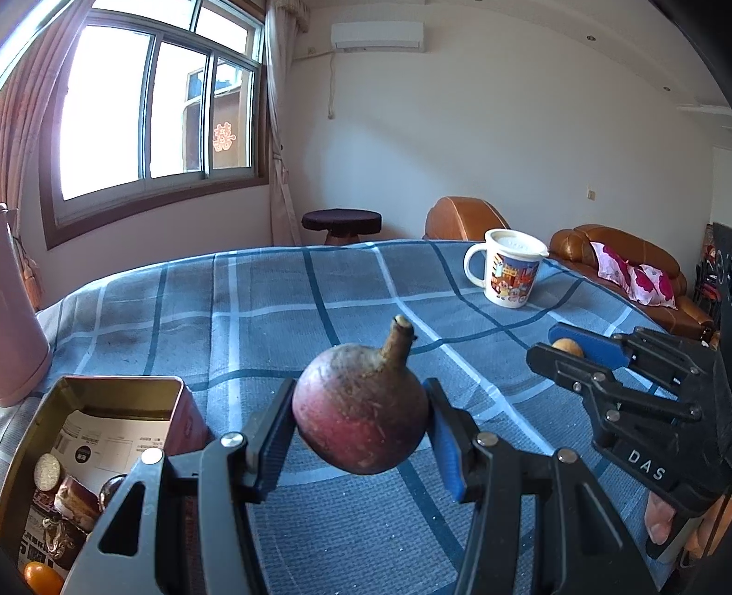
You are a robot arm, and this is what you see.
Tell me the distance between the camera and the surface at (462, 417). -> 8.6cm.
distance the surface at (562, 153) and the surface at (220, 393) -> 289.9cm.
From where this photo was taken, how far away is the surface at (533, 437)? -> 17.0cm.
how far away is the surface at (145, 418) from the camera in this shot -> 16.2cm.
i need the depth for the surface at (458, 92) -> 183.6cm.
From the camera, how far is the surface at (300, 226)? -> 240.9cm.
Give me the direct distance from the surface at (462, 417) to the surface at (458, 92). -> 260.6cm.
